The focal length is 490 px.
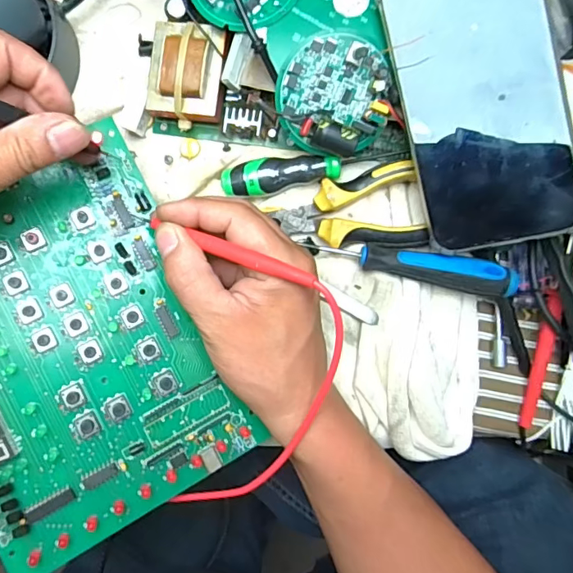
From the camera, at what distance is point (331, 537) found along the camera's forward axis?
30.4 centimetres

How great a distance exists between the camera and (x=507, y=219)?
0.287 metres

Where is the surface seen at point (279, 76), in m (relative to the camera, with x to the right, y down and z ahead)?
(-0.005, -0.126, 0.287)

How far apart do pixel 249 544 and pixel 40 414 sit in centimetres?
31.2

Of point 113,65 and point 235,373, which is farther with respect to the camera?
point 113,65

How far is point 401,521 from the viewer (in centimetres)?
28.8

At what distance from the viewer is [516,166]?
27.9cm

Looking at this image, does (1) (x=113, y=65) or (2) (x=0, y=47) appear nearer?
(2) (x=0, y=47)

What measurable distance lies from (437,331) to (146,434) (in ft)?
0.634

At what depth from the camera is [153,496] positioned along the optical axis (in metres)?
0.277

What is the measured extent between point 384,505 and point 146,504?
0.133 metres

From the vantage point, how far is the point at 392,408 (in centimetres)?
31.8

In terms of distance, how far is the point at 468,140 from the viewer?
284 millimetres

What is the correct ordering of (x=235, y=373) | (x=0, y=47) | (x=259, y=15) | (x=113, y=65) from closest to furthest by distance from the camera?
(x=0, y=47) < (x=235, y=373) < (x=259, y=15) < (x=113, y=65)

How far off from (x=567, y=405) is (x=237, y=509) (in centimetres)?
28.9

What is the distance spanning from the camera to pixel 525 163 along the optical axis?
0.277 meters

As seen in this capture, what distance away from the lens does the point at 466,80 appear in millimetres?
277

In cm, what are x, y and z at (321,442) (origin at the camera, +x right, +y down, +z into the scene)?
(1.8, 8.5, 27.4)

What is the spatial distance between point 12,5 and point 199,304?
0.713ft

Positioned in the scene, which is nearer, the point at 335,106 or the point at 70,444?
the point at 70,444

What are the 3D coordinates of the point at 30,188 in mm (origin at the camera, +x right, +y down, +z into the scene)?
(-150, -58, 267)

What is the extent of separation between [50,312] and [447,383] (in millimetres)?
249

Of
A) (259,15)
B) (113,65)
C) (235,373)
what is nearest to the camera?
(235,373)
